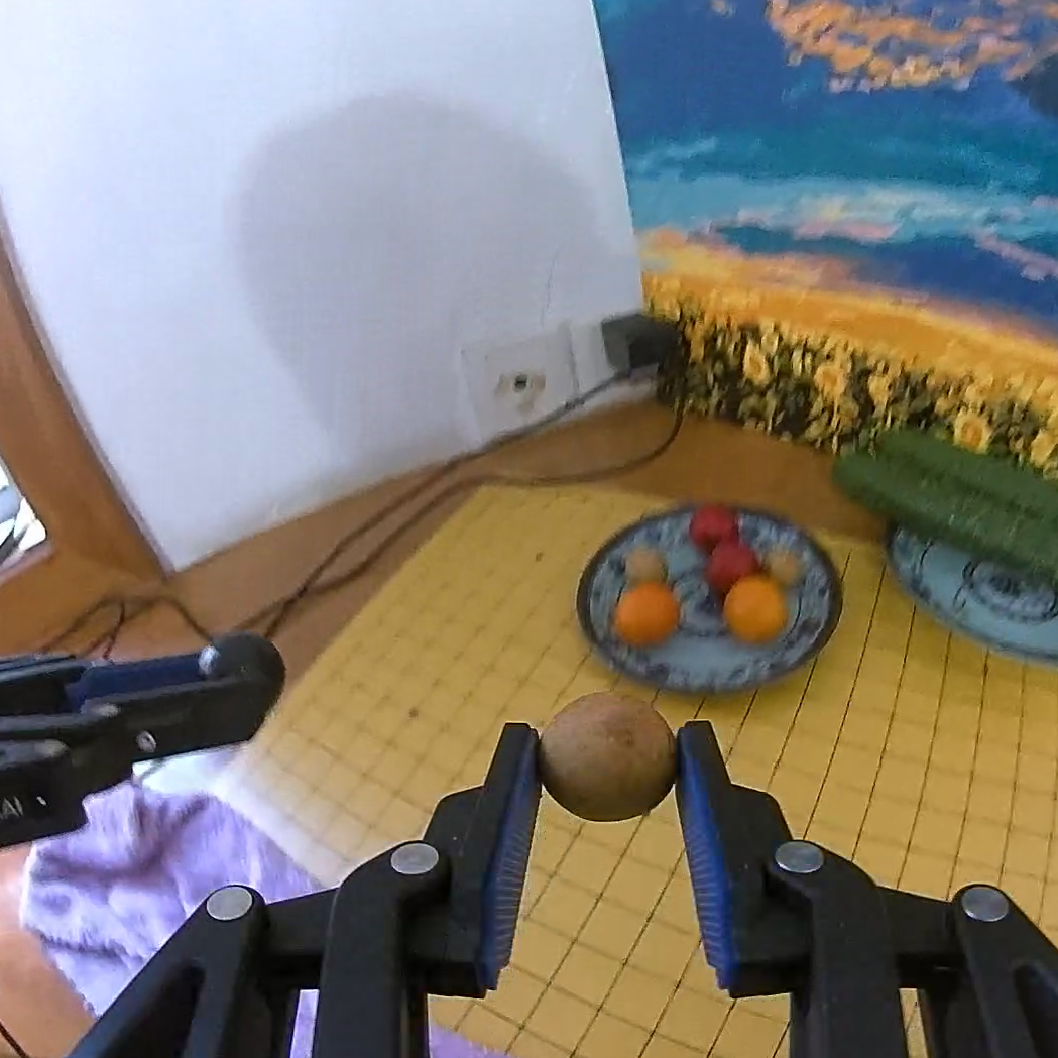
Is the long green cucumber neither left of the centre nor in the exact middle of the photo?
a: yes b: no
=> a
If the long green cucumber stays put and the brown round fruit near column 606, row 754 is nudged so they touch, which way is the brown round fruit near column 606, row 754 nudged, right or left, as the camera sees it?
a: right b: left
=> a
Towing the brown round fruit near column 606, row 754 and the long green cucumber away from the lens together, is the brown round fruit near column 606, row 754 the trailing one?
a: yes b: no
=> a
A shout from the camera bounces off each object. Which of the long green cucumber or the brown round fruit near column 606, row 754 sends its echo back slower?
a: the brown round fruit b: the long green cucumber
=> b
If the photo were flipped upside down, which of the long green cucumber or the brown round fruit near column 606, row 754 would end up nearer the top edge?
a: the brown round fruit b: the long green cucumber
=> a
